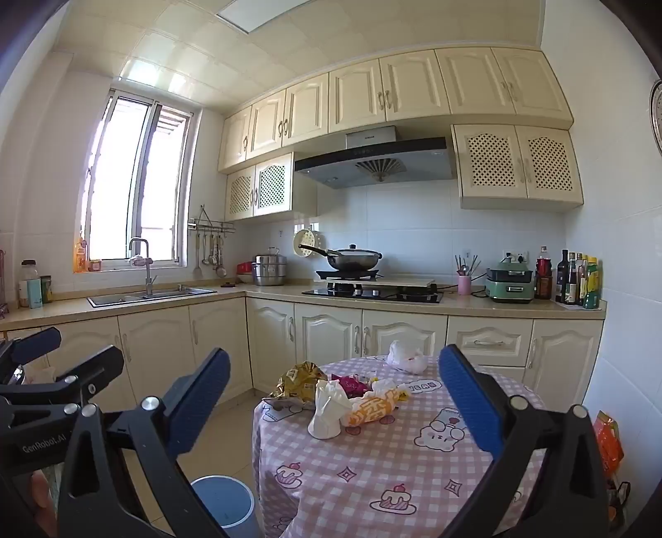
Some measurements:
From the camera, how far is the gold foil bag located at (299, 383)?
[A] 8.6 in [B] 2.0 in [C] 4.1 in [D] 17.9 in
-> [D] 17.9 in
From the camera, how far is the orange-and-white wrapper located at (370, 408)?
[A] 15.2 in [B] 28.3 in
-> [A] 15.2 in
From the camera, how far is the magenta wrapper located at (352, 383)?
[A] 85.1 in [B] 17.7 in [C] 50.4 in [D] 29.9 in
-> [B] 17.7 in
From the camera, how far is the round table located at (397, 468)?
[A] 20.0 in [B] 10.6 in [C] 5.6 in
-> [B] 10.6 in
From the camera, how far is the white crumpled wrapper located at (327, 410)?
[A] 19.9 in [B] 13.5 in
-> [B] 13.5 in
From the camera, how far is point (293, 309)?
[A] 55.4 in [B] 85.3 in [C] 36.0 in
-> [A] 55.4 in
